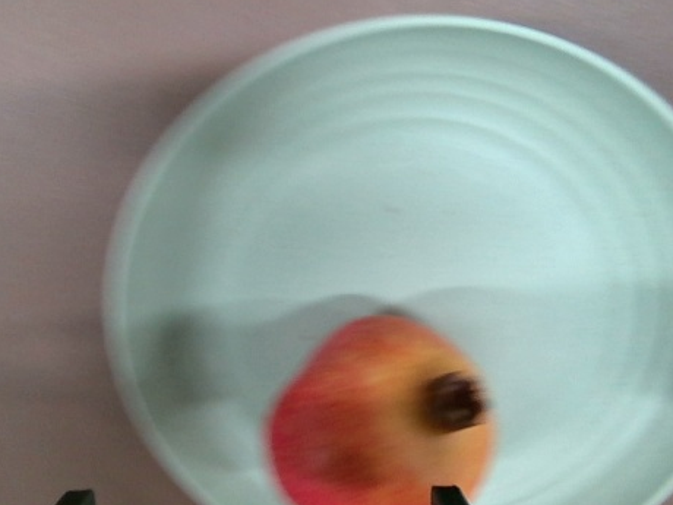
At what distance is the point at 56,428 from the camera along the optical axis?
0.865ft

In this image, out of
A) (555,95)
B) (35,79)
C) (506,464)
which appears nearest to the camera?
(555,95)

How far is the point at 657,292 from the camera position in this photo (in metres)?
0.210

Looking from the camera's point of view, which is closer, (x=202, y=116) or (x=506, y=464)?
(x=202, y=116)

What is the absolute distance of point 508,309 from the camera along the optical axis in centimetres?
22.3

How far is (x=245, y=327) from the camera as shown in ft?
0.766

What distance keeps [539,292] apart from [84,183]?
0.185 m

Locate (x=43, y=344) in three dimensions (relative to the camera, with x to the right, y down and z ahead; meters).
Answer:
(-0.135, 0.042, 0.250)

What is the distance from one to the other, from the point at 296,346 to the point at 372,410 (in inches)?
1.99

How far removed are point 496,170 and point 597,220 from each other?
1.58 inches

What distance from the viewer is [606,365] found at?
0.222 meters

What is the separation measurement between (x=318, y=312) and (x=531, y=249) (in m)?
0.085

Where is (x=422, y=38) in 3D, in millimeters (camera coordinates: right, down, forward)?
(27, -69, 190)

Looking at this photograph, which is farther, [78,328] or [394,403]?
[78,328]

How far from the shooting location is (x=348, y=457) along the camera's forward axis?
0.634 feet

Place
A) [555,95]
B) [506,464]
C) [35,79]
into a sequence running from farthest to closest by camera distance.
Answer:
1. [506,464]
2. [35,79]
3. [555,95]

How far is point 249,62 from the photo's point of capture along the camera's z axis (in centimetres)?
20.7

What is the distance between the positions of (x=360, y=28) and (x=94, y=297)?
155 millimetres

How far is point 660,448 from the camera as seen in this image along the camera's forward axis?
21.8 centimetres

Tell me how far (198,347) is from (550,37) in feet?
0.564

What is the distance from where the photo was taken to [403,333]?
21.8 cm

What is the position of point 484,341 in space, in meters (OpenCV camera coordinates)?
(0.059, 0.036, 0.227)

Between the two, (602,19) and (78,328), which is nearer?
(602,19)
